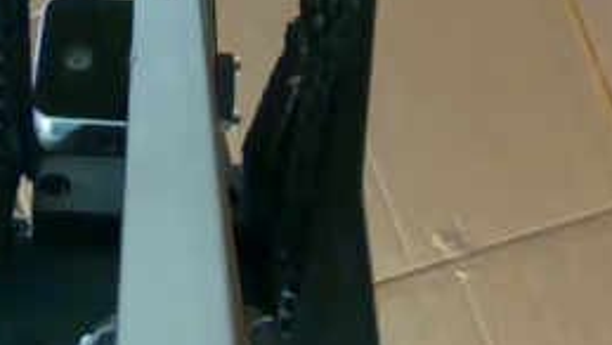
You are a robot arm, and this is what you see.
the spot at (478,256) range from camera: 775 mm
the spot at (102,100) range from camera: 198 mm
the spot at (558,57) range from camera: 733 mm
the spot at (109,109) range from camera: 198 mm
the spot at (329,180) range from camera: 125 mm
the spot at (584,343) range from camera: 784 mm
